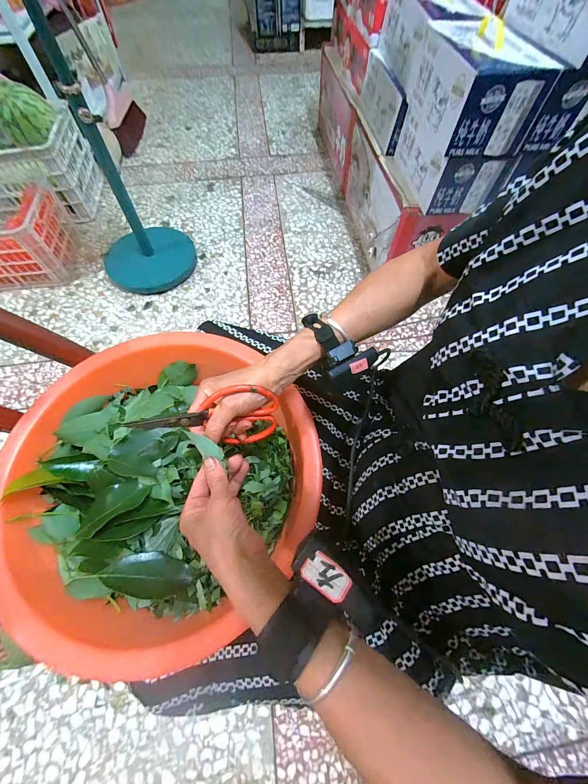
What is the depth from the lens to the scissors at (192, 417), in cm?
33.8
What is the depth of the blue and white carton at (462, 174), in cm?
81.6
